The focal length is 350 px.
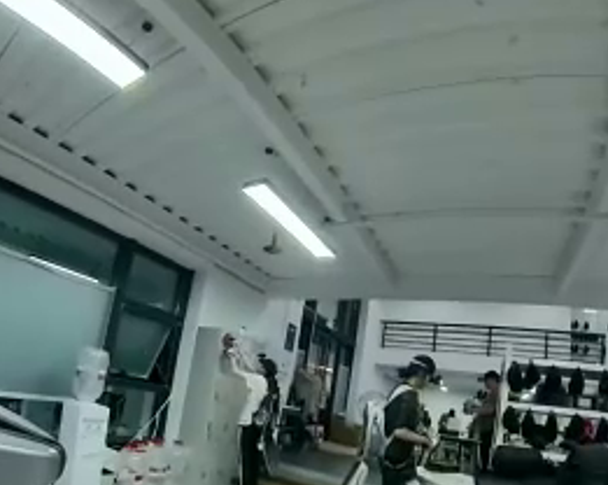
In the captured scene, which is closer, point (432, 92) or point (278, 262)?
point (432, 92)

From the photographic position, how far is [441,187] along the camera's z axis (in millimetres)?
2675

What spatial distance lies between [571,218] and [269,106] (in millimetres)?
2127

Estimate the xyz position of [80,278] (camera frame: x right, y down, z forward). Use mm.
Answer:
(-2186, 229, 3126)

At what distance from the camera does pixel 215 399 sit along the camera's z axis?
3373mm

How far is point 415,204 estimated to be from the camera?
9.621ft

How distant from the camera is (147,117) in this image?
241.7 cm

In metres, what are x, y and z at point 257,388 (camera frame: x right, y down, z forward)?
(-0.468, 1.433, 3.276)

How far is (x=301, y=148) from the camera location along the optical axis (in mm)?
2409

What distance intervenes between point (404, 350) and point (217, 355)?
4.80m

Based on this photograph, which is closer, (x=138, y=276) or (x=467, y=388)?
(x=138, y=276)

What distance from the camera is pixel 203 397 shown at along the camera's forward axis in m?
3.40

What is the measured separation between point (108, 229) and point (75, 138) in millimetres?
1236

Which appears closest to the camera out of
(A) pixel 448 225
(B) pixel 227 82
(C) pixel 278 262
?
(B) pixel 227 82

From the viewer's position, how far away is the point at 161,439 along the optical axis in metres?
3.31

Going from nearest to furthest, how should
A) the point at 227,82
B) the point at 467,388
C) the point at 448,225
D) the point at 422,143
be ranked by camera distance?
the point at 227,82 < the point at 422,143 < the point at 448,225 < the point at 467,388

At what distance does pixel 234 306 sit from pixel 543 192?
11.828ft

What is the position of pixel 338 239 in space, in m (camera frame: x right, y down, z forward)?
(0.364, -0.043, 3.777)

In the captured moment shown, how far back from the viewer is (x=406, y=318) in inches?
292.74

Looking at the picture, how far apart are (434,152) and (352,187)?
725mm

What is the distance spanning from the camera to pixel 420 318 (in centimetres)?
734.1

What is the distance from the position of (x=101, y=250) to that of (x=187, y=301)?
3.980ft

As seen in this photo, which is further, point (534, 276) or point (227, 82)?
point (534, 276)
